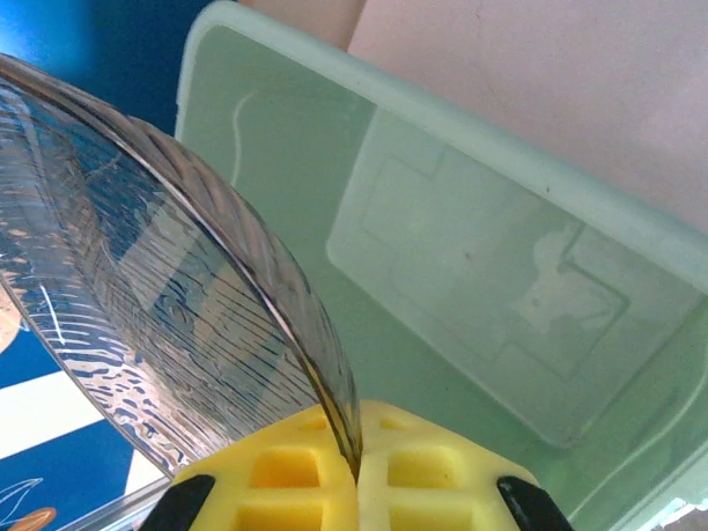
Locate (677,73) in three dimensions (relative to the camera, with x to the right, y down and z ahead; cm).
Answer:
(20.5, -12.2, 28.7)

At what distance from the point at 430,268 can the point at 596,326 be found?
5.86 inches

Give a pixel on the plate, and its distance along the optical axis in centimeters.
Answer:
(134, 279), 13.4 centimeters

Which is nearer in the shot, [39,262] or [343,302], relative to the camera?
[39,262]

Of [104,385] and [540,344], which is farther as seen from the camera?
[540,344]

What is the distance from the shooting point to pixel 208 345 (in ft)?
0.439

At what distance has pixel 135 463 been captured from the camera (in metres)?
0.725

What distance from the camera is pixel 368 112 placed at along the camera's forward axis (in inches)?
17.20

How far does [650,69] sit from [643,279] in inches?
5.49

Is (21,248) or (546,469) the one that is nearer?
(21,248)

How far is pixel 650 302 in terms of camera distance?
31.7cm

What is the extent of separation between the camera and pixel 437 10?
385 millimetres

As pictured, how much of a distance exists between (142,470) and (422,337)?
0.587 meters

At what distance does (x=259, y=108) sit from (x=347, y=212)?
17.8 cm

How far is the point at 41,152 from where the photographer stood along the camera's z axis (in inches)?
4.52

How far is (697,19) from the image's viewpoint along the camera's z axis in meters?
0.277

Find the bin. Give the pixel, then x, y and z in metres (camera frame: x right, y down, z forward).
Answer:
[480, 267], at (0.111, 0.002, 0.399)

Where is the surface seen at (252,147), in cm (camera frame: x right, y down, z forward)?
(-8.1, -9.4, 36.1)

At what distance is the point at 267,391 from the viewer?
0.127 metres
